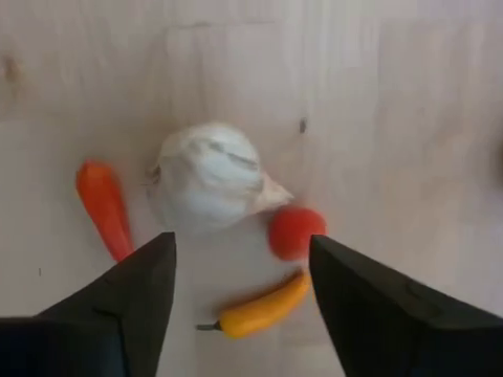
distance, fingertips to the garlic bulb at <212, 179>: 28 mm
